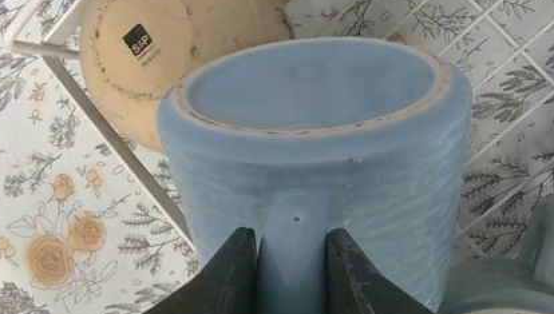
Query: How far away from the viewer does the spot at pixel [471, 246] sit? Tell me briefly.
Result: In camera coordinates, the spot at pixel [471, 246] has a depth of 341mm.
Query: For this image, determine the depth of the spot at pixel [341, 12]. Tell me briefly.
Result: The spot at pixel [341, 12] lies at roughly 357mm from the camera.
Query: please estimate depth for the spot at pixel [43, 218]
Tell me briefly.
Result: In camera coordinates, the spot at pixel [43, 218] has a depth of 433mm.
